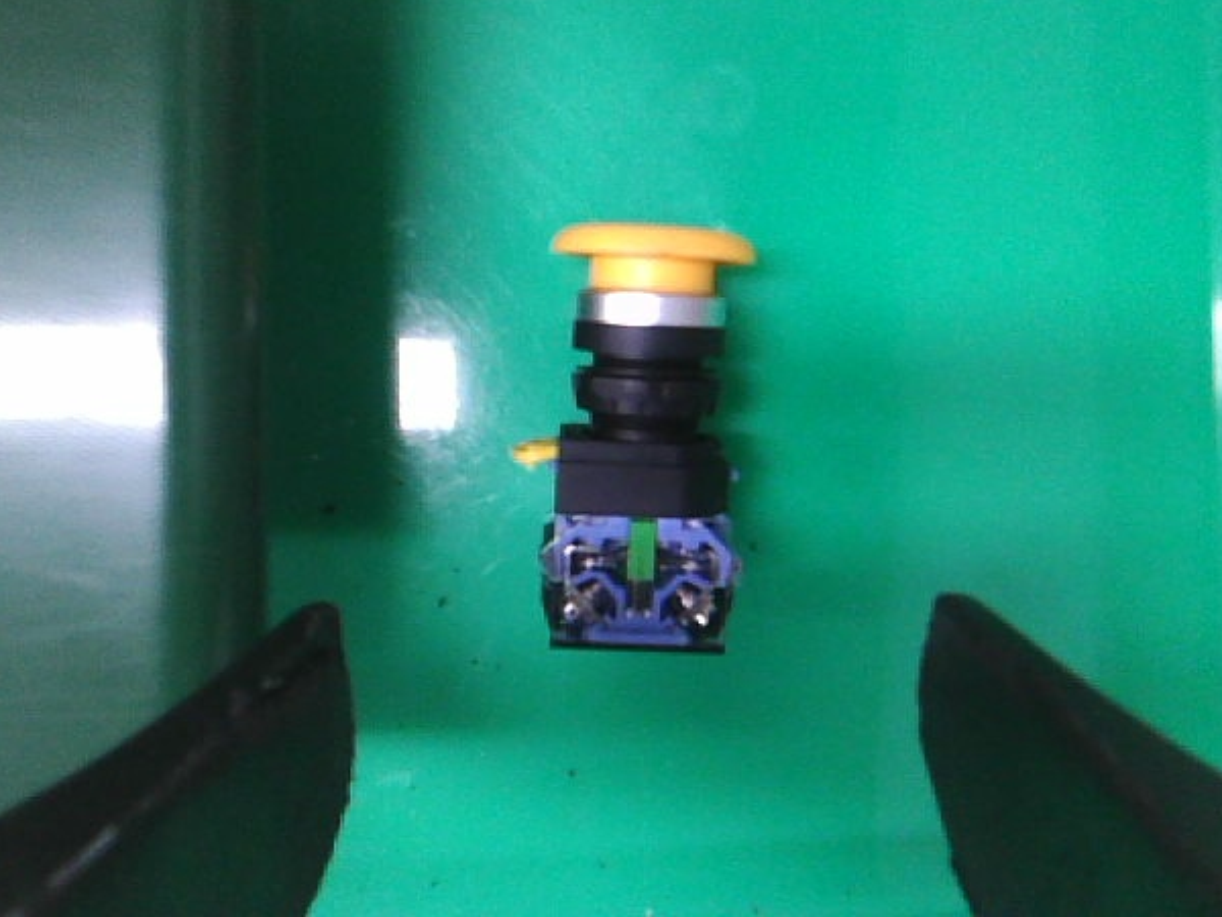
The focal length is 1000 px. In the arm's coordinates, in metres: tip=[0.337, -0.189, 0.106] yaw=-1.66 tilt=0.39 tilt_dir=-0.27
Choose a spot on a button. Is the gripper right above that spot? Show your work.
Button: pixel (640, 473)
Going straight down, the gripper lands at: (632, 586)
Gap right in the picture ≈ 0.002 m
Gap up in the picture ≈ 0.021 m
Picture right, in the arm's axes = (cos(yaw), sin(yaw)) = (cos(-1.66), sin(-1.66)) = (-0.089, -0.996)
Picture up, in the arm's axes = (-sin(yaw), cos(yaw)) = (0.996, -0.089)
Move = gap right · picture right + gap up · picture up = 0.002 · (-0.089, -0.996) + 0.021 · (0.996, -0.089) = (0.021, -0.004) m
Target = tip + move = (0.337, -0.189) + (0.021, -0.004) = (0.358, -0.193) m
Length of the move = √(0.021² + (-0.004)²) = 0.021 m
Lined up (within 0.02 m)? 0.021 ≥ 0.02, so no
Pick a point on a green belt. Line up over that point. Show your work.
Green belt: pixel (970, 245)
Going straight down, the gripper lands at: (632, 586)
Gap right in the picture ≈ 0.079 m
Gap up in the picture ≈ 0.068 m
Picture right, in the arm's axes = (cos(yaw), sin(yaw)) = (cos(-1.66), sin(-1.66)) = (-0.089, -0.996)
Picture up, in the arm's axes = (-sin(yaw), cos(yaw)) = (0.996, -0.089)
Move = gap right · picture right + gap up · picture up = 0.079 · (-0.089, -0.996) + 0.068 · (0.996, -0.089) = (0.061, -0.085) m
Target = tip + move = (0.337, -0.189) + (0.061, -0.085) = (0.398, -0.274) m
Length of the move = √(0.061² + (-0.085)²) = 0.105 m
Lined up to begin with (within 0.02 m)? 0.105 ≥ 0.02, so no
